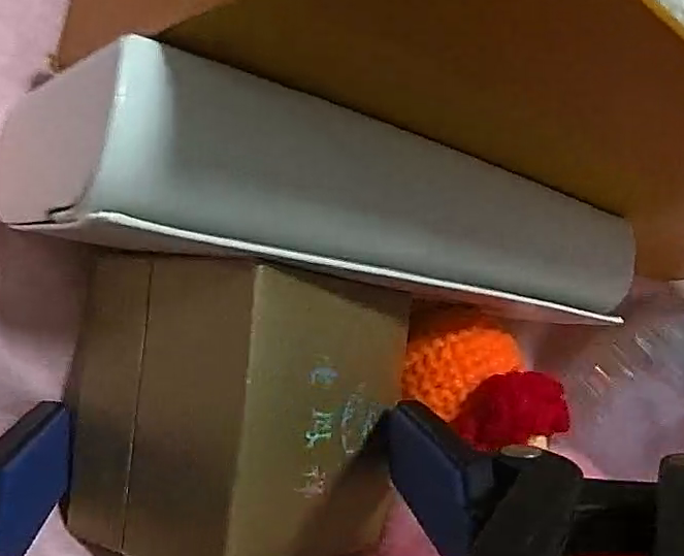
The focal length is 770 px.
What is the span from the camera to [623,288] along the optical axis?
20.8 cm

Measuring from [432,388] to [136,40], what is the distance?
110 mm

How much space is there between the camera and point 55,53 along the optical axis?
0.509 ft

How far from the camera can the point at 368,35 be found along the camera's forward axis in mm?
108

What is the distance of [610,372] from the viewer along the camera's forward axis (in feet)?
0.751

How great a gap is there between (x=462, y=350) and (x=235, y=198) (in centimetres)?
8.5

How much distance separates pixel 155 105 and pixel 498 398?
0.356 ft

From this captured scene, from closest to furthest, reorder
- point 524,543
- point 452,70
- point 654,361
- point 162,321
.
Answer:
point 524,543 < point 452,70 < point 162,321 < point 654,361

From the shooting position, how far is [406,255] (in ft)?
0.484

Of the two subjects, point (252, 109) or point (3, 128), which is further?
point (3, 128)

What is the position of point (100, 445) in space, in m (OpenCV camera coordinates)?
(-0.047, 0.033, 0.144)

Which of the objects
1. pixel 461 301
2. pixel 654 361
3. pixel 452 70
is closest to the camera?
pixel 452 70

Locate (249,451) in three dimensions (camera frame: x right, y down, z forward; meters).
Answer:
(-0.015, 0.030, 0.130)

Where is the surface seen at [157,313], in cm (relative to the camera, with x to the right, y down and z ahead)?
(-3.4, 0.7, 14.0)

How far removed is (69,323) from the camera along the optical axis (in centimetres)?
15.2

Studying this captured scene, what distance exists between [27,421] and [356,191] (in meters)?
0.073

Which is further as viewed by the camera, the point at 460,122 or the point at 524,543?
the point at 460,122

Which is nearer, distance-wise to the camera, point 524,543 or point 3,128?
point 524,543

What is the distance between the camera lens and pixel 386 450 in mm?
154

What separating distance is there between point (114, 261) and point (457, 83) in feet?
0.247

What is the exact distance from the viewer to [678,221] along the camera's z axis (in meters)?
0.205

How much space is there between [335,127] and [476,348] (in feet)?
0.254

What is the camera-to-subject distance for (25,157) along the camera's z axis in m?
0.133
